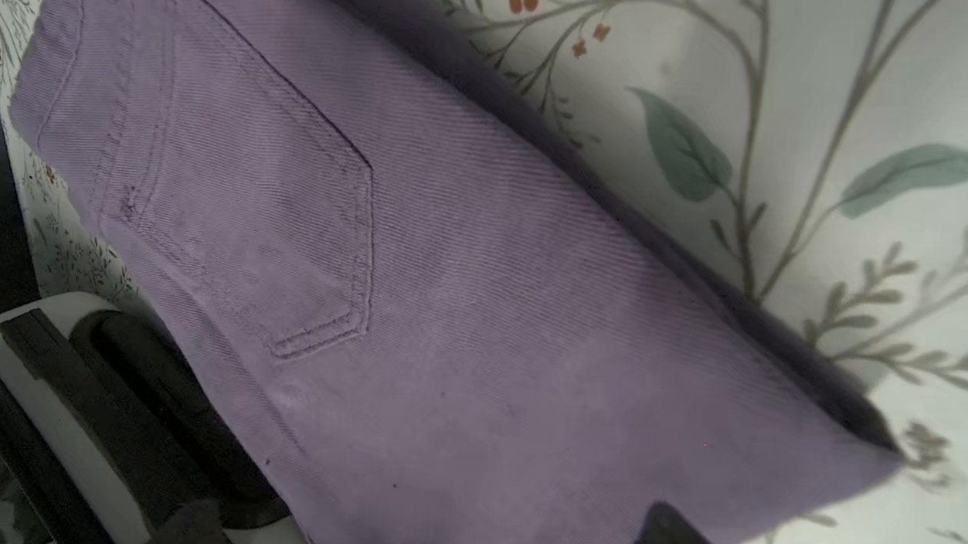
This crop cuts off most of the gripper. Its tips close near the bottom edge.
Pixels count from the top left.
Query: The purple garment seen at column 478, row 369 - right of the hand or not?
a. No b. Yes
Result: b.
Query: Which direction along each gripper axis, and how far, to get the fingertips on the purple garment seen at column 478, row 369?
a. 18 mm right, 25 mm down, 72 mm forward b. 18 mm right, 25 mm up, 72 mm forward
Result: a.
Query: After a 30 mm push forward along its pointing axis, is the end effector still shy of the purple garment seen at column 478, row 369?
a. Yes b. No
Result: a.
